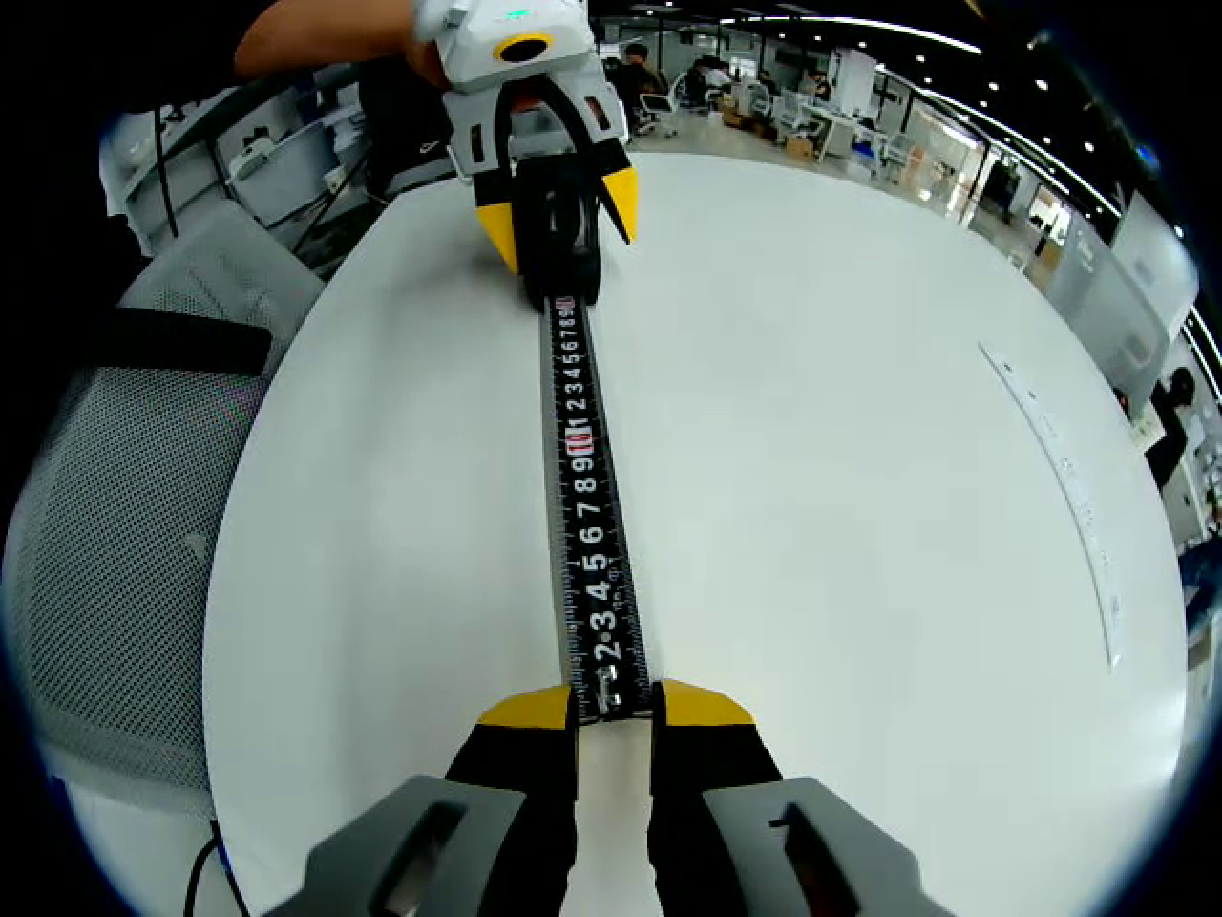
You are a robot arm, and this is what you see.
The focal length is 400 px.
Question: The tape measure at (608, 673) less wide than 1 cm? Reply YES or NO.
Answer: NO

